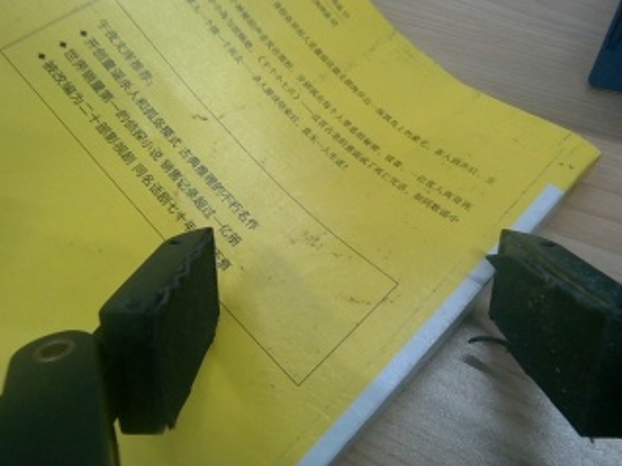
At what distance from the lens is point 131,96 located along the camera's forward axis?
12.9cm

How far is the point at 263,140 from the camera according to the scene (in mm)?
130

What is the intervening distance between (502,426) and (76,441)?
8.7 cm

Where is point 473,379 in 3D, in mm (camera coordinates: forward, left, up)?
(101, -39, -36)

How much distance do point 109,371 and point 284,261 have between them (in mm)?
56

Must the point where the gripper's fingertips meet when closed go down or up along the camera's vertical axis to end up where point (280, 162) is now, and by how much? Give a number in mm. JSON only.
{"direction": "up", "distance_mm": 28}

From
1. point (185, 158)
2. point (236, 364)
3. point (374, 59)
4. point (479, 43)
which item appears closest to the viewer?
point (236, 364)

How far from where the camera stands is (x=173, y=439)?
8.1cm

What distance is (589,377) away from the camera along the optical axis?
63mm

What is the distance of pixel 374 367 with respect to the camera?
9.5 cm

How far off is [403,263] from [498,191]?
0.03m

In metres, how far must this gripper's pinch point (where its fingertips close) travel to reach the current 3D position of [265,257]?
0.02

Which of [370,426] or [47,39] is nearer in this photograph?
[370,426]

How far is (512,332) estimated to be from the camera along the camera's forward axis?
0.08 meters

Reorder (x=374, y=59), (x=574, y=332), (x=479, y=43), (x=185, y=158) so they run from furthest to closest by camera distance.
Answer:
(x=479, y=43) → (x=374, y=59) → (x=185, y=158) → (x=574, y=332)

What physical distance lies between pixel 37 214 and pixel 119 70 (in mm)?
53

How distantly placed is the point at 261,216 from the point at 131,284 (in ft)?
0.18

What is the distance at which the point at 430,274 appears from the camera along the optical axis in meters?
0.10

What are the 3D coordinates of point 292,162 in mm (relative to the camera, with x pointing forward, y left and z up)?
(128, 5, 21)

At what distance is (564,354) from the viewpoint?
0.224 feet

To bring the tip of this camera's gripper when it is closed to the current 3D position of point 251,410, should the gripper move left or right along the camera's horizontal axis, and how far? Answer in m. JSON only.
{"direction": "left", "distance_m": 0.024}

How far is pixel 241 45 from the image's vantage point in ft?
0.46

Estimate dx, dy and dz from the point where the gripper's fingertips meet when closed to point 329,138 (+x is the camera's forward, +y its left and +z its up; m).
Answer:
(0.019, 0.005, 0.036)

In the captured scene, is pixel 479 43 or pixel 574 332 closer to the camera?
pixel 574 332

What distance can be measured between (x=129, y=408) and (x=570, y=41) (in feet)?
0.65

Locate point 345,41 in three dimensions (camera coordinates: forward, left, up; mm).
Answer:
(150, -12, 68)

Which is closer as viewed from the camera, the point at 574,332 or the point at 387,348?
the point at 574,332
